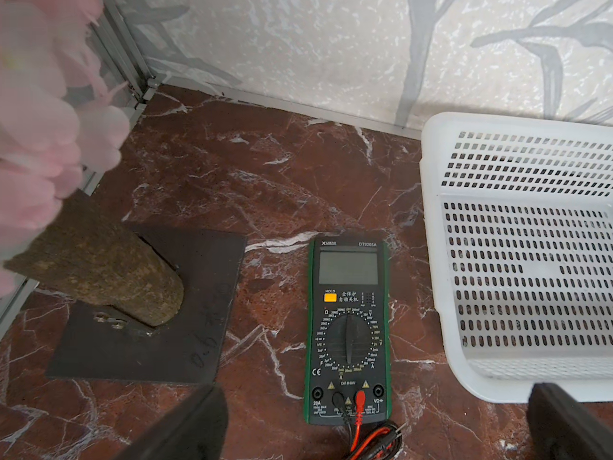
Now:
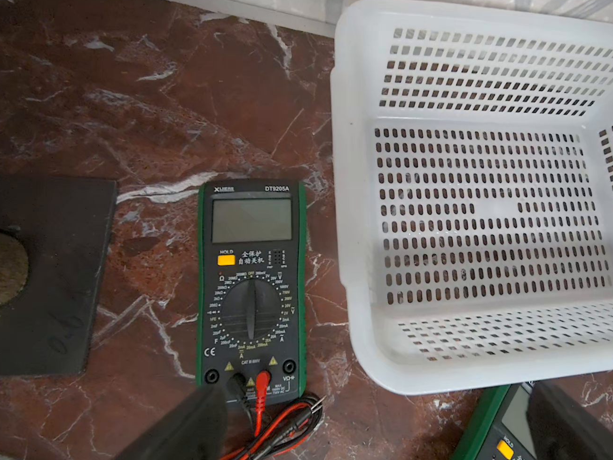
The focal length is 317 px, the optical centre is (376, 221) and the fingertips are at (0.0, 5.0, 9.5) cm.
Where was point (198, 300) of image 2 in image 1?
[306, 329]
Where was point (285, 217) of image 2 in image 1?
[373, 266]
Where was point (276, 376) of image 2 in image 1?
[369, 397]
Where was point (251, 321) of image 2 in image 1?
[349, 348]
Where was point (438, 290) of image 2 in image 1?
[497, 337]
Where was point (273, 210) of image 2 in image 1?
[364, 260]
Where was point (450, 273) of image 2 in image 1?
[506, 323]
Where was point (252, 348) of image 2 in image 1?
[349, 372]
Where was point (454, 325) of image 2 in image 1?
[519, 367]
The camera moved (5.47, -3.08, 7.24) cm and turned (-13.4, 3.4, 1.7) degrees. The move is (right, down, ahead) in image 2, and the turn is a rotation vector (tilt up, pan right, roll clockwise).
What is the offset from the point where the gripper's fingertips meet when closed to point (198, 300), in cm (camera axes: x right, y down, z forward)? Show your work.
Match in image 1: (306, 329)
Lens distortion: small
With the camera's turn undone = (306, 329) rotated by (13.4, -3.4, -1.7) degrees = (292, 254)
Disparity in x = 292 - 198 = 94 px
Pixels from centre = 292 - 376 = -84 px
Depth = (focal length × move right - pixels from centre × move ahead) / disparity = (317 × 5.47 - (-84) × 7.24) / 94 = (1733.99 - (-608.16)) / 94 = 2342.15 / 94 = 24.9 cm
Right of the camera ≈ -14.0 cm
Down from the camera ≈ 5.8 cm
Offset = (right, down, depth) - fingertips = (-14.0, 5.8, 24.9) - (0.0, 5.0, 9.5) = (-14.0, 0.8, 15.4) cm
Would closing now pinch that exact spot? no
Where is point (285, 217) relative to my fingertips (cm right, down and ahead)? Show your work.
Match in image 1: (373, 266)
Lens distortion: small
With the camera's turn undone = (373, 266) rotated by (13.4, -3.4, -1.7) degrees = (354, 192)
Disparity in x = 354 - 285 = 69 px
Pixels from centre = 354 - 376 = -22 px
Depth = (focal length × move right - pixels from centre × move ahead) / disparity = (317 × 5.47 - (-22) × 7.24) / 69 = (1733.99 - (-159.28)) / 69 = 1893.27 / 69 = 27.4 cm
Right of the camera = (x - centre x) × depth / focal length = (285 - 376) × 27.4 / 317 = -7.9 cm
Down from the camera = (y - centre y) × depth / focal length = (217 - 221) × 27.4 / 317 = -0.3 cm
Offset = (right, down, depth) - fingertips = (-7.9, -0.3, 27.4) - (0.0, 5.0, 9.5) = (-7.9, -5.3, 17.9) cm
Would closing now pinch that exact spot? no
